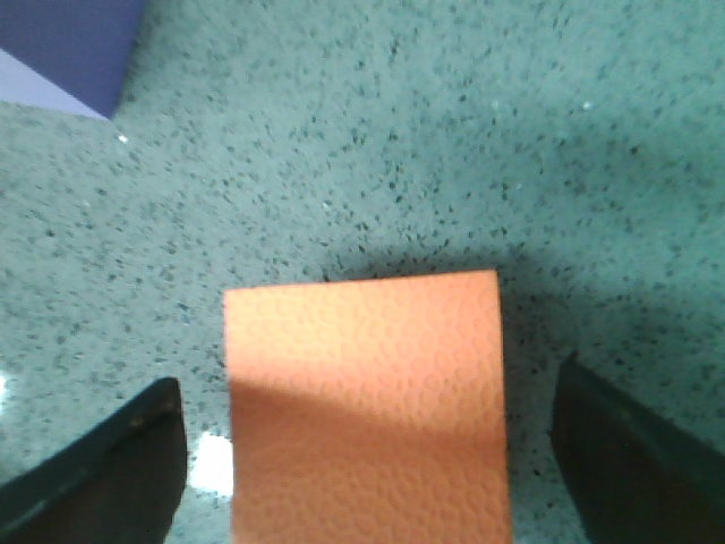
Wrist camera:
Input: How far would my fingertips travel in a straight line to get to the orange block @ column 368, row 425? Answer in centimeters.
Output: 0.5
